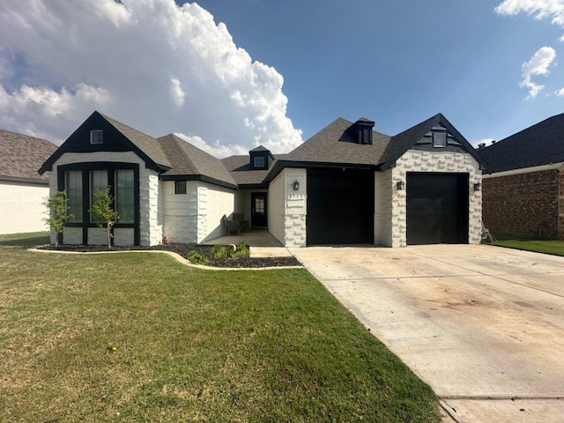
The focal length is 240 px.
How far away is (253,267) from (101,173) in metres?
8.30

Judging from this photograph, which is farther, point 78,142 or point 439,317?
point 78,142

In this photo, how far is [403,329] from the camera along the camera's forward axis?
3.44 meters

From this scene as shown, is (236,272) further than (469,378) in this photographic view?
Yes

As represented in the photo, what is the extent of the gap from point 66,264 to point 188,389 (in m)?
7.05

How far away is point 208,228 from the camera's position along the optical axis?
11.8 metres

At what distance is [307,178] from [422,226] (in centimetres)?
563

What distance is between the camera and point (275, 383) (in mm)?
2312

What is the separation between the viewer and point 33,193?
51.4 ft

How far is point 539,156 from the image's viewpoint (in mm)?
13727

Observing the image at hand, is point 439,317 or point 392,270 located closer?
point 439,317

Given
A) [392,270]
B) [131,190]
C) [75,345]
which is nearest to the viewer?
[75,345]

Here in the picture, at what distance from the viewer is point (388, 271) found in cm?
632

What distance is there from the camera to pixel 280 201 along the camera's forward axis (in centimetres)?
1119

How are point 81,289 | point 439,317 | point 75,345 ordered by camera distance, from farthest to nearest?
1. point 81,289
2. point 439,317
3. point 75,345

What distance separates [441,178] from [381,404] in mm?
11368

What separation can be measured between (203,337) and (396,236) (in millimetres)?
9133

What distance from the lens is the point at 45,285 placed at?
5.13 meters

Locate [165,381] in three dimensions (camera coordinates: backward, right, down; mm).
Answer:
(-2352, -1154, 1677)

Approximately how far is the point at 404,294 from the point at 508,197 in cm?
1525

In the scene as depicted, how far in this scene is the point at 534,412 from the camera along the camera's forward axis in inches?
80.9

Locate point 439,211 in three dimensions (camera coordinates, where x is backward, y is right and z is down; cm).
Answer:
(-1089, 720, 2)

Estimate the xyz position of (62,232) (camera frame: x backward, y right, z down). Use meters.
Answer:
(-9.88, -9.13, 0.86)
